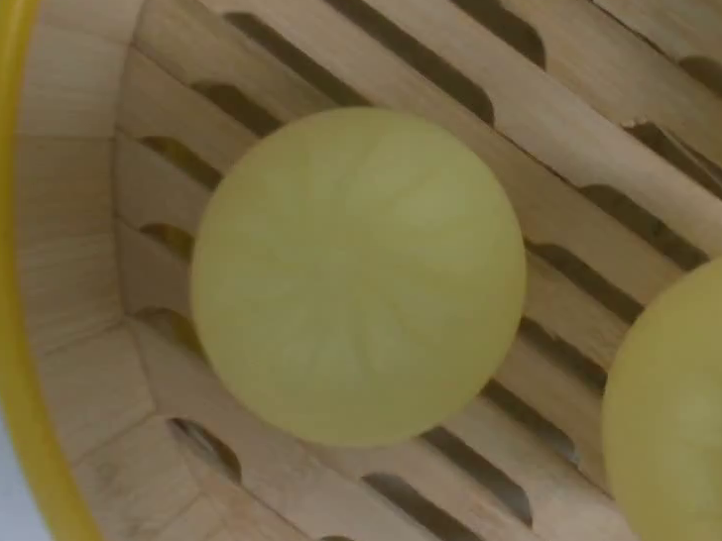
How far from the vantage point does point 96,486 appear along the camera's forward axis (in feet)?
0.529

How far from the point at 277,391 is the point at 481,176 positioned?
0.049 metres

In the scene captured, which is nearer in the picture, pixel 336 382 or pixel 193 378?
pixel 336 382

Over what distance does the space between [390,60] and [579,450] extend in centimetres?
8.3

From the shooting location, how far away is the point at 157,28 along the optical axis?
18.1 centimetres

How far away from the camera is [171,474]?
0.178 metres

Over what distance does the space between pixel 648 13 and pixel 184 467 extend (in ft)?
0.407

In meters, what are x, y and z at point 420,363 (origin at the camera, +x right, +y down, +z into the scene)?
(0.009, 0.015, 0.144)

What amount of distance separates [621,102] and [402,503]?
0.089 metres

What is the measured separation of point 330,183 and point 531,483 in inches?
2.83

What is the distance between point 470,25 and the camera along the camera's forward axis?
0.168 meters

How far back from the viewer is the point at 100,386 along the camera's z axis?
0.172m

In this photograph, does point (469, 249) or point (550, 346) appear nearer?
point (469, 249)

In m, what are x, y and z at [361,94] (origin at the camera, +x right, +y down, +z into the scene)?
(0.000, -0.034, 0.174)

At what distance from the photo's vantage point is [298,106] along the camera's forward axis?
17.7cm

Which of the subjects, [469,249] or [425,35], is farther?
[425,35]

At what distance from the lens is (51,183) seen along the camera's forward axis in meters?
0.164

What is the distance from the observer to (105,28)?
17.0 centimetres

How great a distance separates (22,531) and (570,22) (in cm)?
17.7

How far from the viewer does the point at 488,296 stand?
145 mm

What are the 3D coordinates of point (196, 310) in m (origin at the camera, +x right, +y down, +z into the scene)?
(-0.028, 0.007, 0.157)
